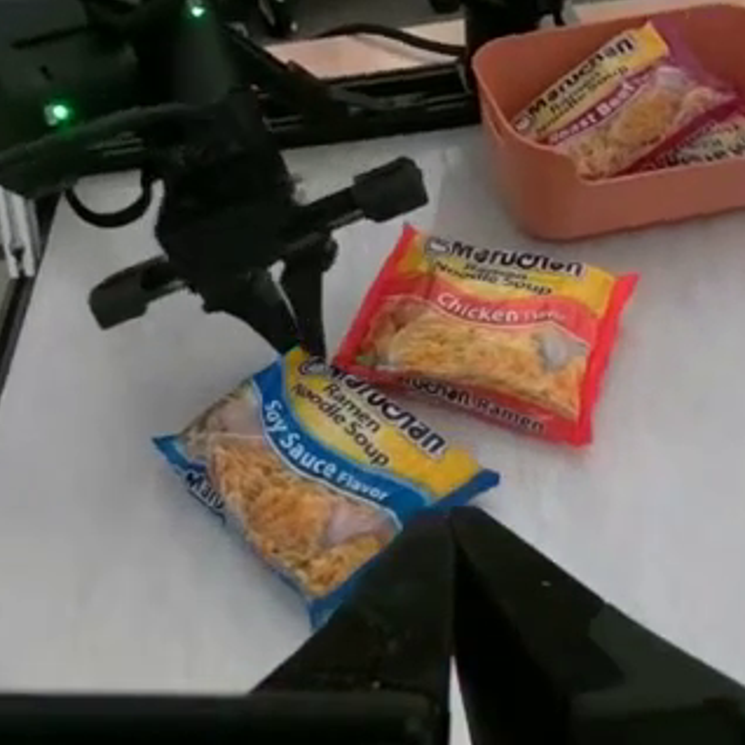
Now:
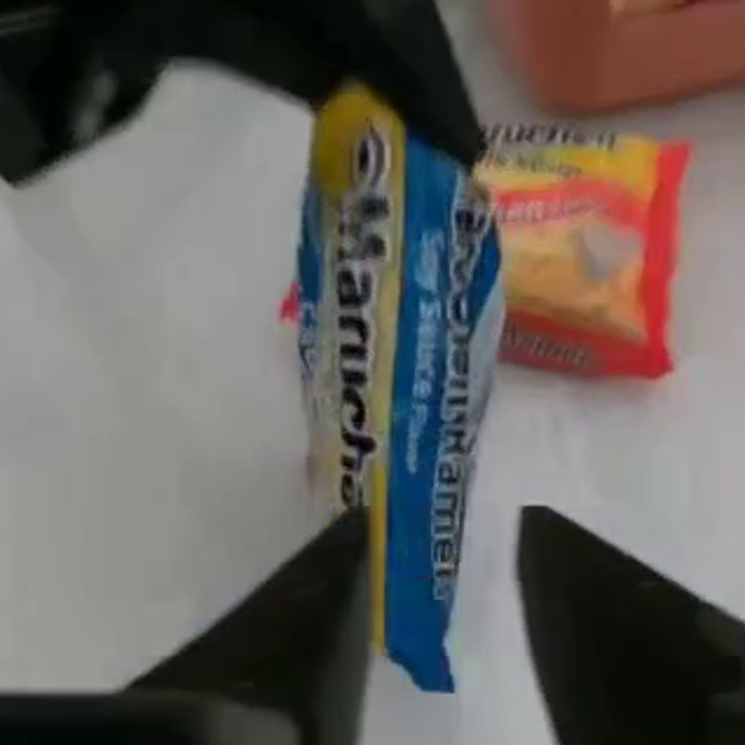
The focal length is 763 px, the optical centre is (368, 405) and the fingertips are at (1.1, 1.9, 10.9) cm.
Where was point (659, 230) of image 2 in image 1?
[602, 338]
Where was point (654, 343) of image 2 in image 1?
[583, 421]
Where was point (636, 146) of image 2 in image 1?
[596, 275]
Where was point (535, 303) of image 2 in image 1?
[502, 384]
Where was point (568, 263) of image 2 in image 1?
[529, 358]
